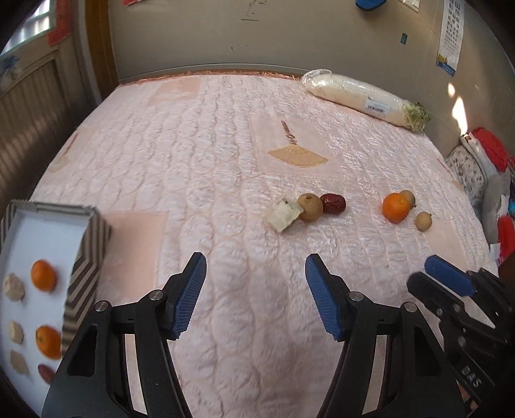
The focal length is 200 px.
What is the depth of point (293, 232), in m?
0.173
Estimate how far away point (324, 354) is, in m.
0.113
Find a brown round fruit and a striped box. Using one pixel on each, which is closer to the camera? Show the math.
Brown round fruit: pixel (335, 205), depth ≈ 17.9 cm
Striped box: pixel (88, 260), depth ≈ 11.5 cm
Depths: 11.5 < 17.9
Answer: striped box
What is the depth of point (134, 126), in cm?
25.6
